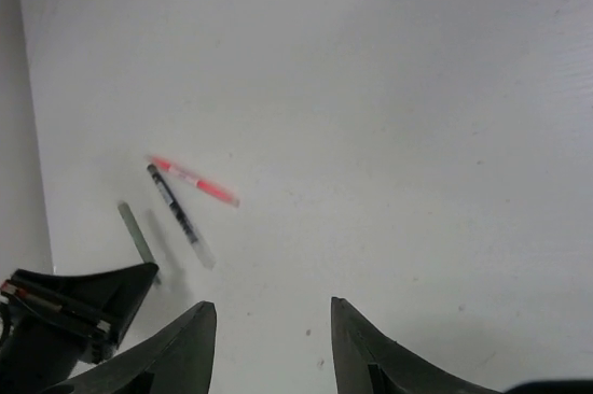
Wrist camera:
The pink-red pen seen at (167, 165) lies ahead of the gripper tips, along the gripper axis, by 280 mm.
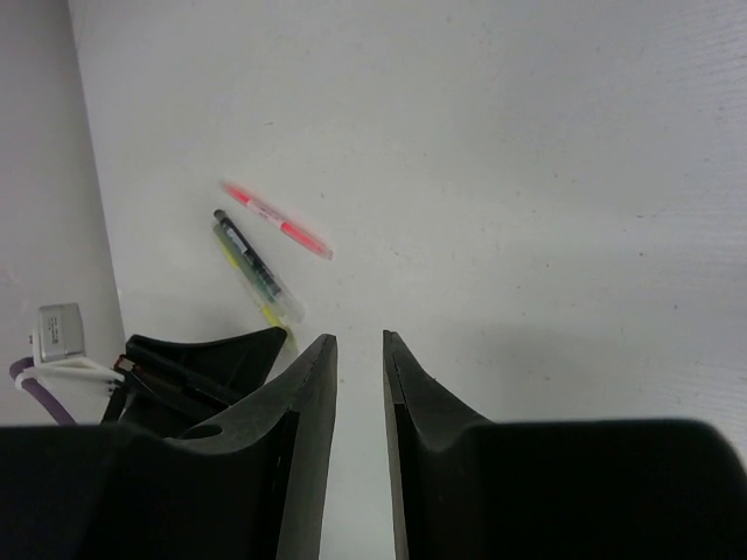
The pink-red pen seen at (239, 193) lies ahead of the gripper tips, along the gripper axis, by 246 mm.
